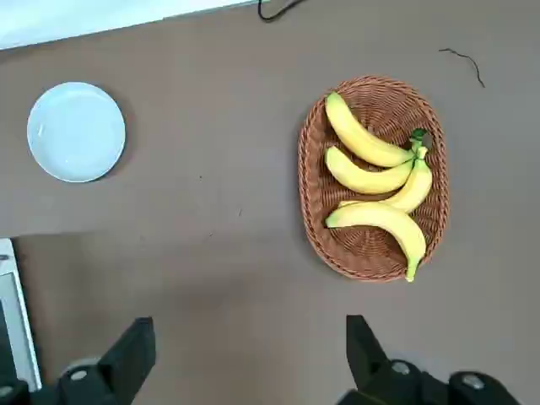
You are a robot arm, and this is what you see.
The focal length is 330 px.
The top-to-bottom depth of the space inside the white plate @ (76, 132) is 0.011 m.
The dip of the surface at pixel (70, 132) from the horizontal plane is 1 degree.
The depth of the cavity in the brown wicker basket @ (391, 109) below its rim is 0.042 m.
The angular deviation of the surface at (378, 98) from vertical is 44 degrees.
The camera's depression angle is 88 degrees.
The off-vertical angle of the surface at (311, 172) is 44 degrees.
